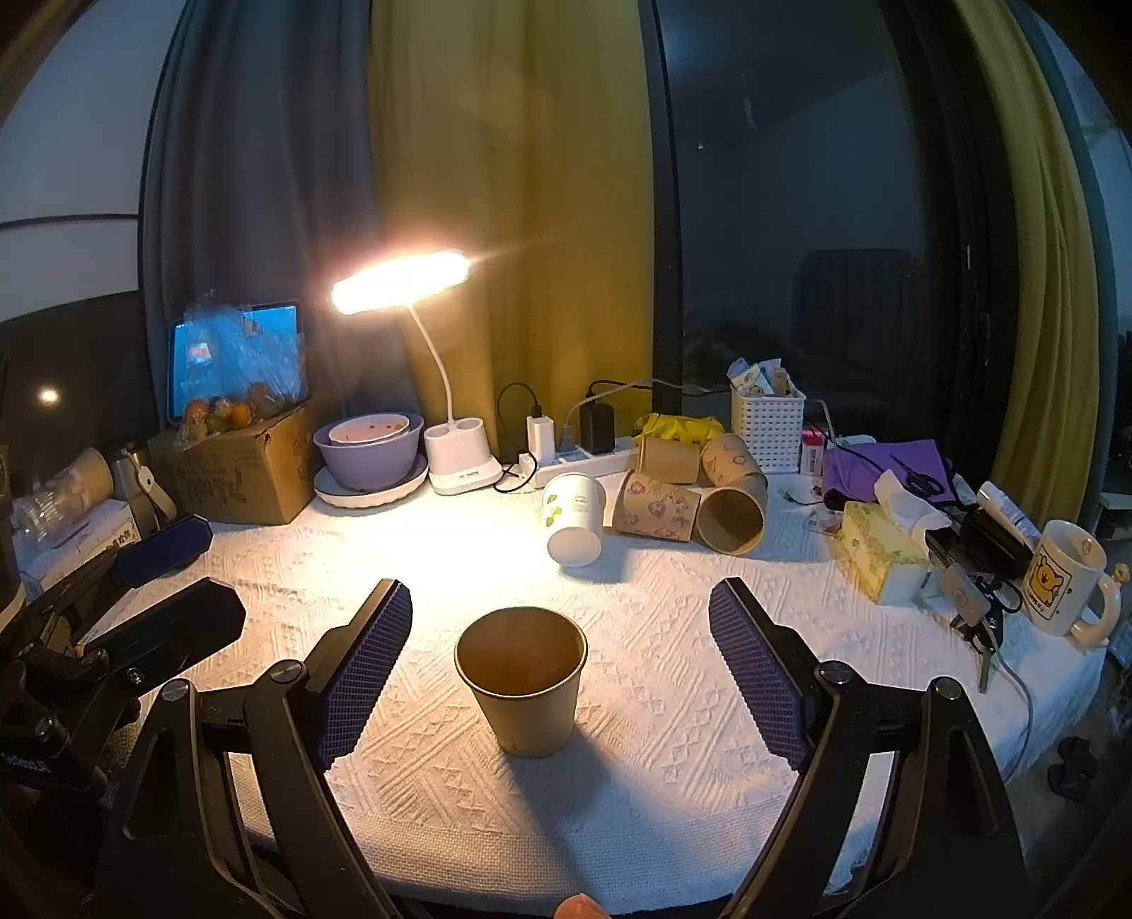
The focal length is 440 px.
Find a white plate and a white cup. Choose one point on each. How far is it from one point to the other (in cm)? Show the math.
White plate: pixel (327, 489), depth: about 55.3 cm
White cup: pixel (572, 499), depth: about 43.4 cm
Difference in the image plane: about 33.9 cm
Depth difference = 55.3 - 43.4 = 11.9 cm
Straight-line distance = sqrt(difference in the image plane^2 + depth difference^2) = sqrt(33.9^2 + 11.9^2) = 35.9 cm
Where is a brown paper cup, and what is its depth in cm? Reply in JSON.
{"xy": [521, 659], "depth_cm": 25.5}
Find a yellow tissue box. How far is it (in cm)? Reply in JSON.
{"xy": [893, 569], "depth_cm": 29.2}
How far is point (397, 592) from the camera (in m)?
0.100
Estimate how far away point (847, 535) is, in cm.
37.5
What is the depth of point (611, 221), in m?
0.514
